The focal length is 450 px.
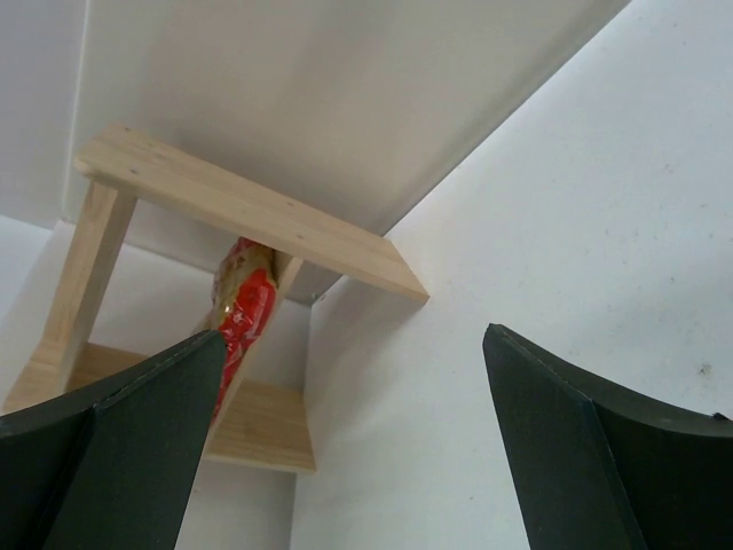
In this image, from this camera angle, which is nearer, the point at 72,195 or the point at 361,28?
the point at 361,28

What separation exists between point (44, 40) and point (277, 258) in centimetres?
43.7

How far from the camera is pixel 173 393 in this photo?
0.111 metres

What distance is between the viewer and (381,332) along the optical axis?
75.8 centimetres

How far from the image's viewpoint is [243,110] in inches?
26.61

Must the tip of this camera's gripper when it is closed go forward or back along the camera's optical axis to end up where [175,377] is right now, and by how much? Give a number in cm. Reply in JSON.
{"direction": "back", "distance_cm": 3.7}

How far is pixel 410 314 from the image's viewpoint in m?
0.700

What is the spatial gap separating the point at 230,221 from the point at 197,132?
0.260 meters

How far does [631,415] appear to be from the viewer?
0.242 ft

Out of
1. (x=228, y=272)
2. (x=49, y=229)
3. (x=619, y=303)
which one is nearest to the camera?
(x=619, y=303)

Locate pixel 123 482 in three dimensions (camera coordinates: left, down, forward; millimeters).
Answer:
(48, 40, 88)

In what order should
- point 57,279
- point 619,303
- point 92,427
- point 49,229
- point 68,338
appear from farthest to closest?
point 49,229 > point 57,279 > point 68,338 > point 619,303 > point 92,427

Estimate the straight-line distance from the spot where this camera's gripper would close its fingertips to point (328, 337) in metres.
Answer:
0.797

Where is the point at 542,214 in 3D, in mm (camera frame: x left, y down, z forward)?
(-203, -74, 528)

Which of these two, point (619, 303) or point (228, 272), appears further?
point (228, 272)

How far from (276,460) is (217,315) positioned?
304mm

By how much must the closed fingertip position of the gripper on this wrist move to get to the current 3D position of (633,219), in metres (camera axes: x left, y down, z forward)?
(-0.255, -0.075, 0.274)

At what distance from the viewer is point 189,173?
0.595 m

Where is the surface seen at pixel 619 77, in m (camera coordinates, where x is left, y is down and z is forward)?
(-0.276, -0.221, 0.493)

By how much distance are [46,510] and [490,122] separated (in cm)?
70.3

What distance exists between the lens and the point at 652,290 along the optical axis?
38.7 cm

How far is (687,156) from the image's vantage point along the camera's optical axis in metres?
0.398

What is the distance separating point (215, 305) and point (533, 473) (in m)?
0.596

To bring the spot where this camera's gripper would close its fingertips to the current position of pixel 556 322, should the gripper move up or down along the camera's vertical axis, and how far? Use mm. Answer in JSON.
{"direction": "down", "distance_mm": 26}

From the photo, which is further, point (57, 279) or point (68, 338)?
point (57, 279)

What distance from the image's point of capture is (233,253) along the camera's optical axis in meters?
0.670

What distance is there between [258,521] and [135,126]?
0.723 m
